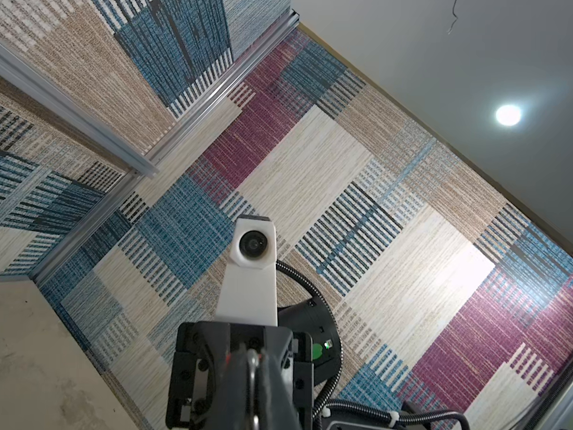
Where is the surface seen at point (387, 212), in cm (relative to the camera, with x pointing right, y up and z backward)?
(24.0, 1.0, -80.8)

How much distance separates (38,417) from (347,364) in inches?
23.76

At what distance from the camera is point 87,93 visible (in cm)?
52.3

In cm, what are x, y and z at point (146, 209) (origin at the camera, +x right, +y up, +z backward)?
(-37.4, 1.6, -81.2)

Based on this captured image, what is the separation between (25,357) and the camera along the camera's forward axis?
1.862ft

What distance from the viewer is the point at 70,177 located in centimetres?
64.7

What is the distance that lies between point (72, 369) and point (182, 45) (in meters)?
0.669

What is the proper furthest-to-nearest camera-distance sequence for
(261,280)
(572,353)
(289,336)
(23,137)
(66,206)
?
(572,353), (66,206), (23,137), (261,280), (289,336)

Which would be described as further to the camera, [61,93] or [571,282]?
[571,282]

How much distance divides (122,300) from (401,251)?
69.6 cm

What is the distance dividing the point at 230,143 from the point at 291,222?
25.4 cm

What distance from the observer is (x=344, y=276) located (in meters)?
0.792

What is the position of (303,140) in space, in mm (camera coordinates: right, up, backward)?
(40, 185, -830)

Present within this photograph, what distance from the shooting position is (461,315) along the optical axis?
790mm

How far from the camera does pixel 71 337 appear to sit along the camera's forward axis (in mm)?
706

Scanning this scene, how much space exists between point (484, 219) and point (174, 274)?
0.764m

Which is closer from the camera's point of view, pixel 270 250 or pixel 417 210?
pixel 270 250

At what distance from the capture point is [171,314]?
78.5 centimetres

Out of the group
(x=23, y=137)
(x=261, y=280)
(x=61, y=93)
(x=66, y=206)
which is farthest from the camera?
(x=66, y=206)

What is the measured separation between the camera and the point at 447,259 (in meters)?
0.801

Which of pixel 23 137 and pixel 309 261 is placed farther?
pixel 309 261

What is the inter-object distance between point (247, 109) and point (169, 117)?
21.0 centimetres

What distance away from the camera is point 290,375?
233mm
